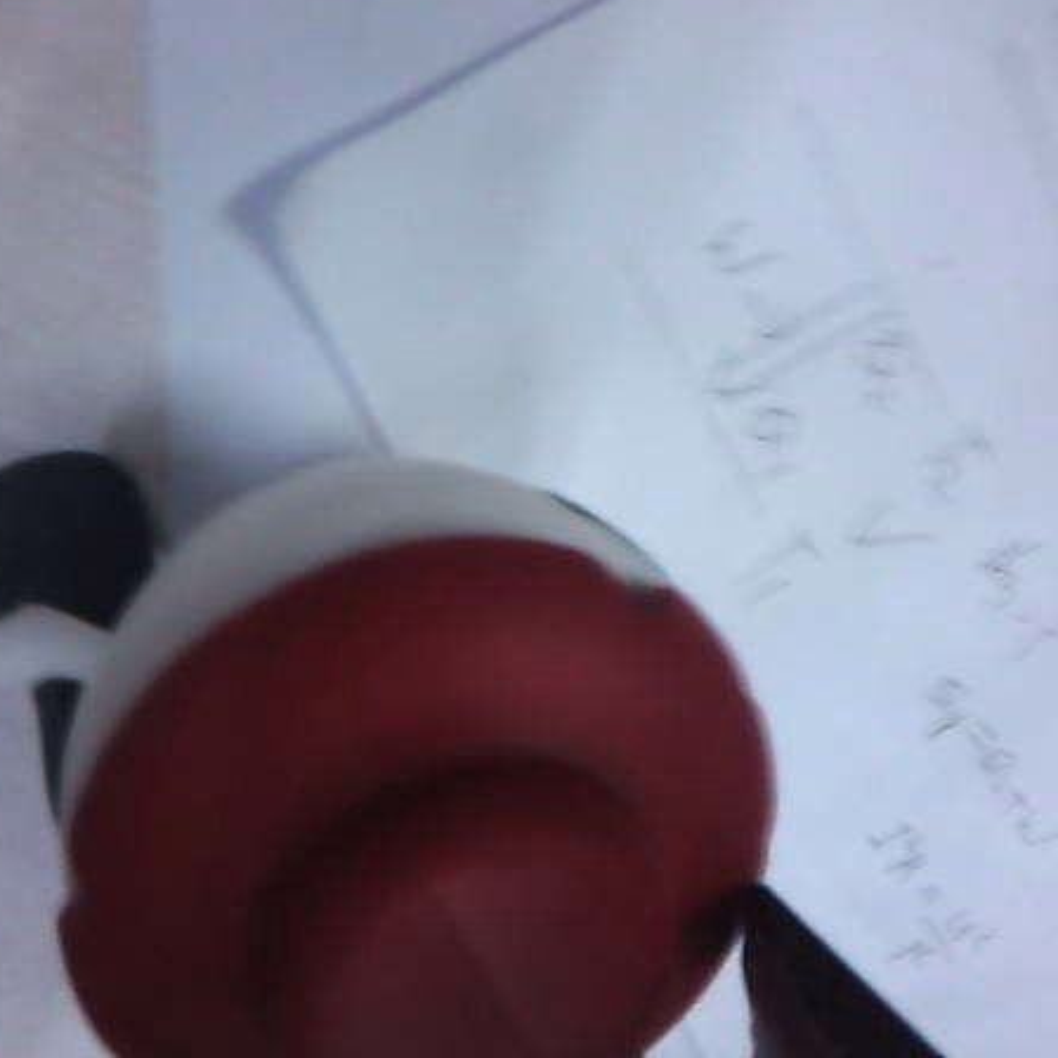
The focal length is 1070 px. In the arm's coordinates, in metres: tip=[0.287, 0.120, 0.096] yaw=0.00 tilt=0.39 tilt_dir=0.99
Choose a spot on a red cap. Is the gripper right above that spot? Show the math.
Red cap: pixel (442, 804)
Where the gripper would land: (331, 905)
Offset right in the image ≈ 0.007 m
Offset up in the image ≈ 0.016 m
Image right, in the arm's axes = (cos(yaw), sin(yaw)) = (cos(0.00), sin(0.00)) = (1.000, 0.000)
Image up, in the arm's axes = (-sin(yaw), cos(yaw)) = (0.000, 1.000)
Move = offset right × image right + offset up × image up = 0.007 × (1.000, 0.000) + 0.016 × (0.000, 1.000) = (0.007, 0.016) m
Target = tip + move = (0.287, 0.120) + (0.007, 0.016) = (0.294, 0.136) m
Length of the move = √(0.007² + 0.016²) = 0.017 m
Lined up (within 0.02 m)? 0.017 < 0.02, so yes
